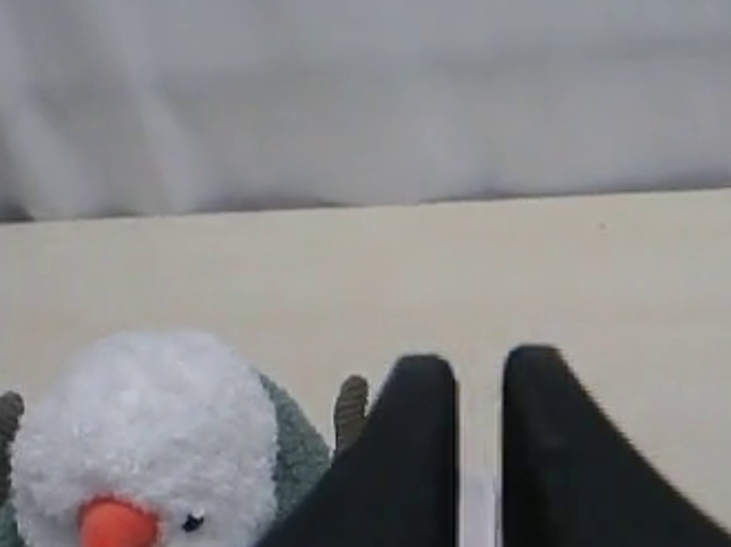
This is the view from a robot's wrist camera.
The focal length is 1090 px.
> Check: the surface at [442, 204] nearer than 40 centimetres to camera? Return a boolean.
false
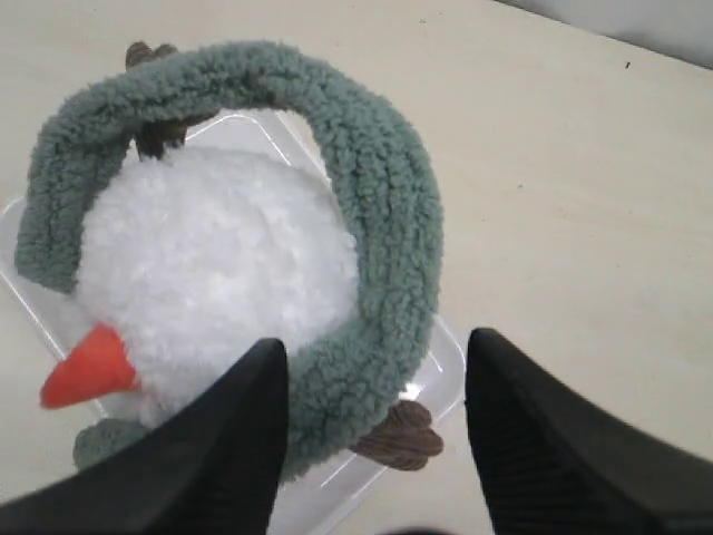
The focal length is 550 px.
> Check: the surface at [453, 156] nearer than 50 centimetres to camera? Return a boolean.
true
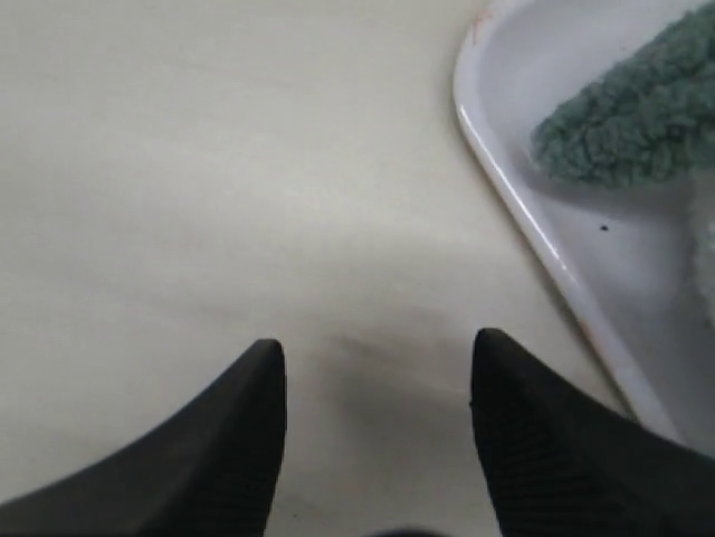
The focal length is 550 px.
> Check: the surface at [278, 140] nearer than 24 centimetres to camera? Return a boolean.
true
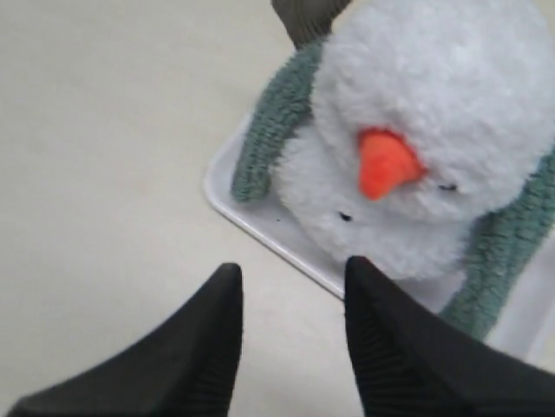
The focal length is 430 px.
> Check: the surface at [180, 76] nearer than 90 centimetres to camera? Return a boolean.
true
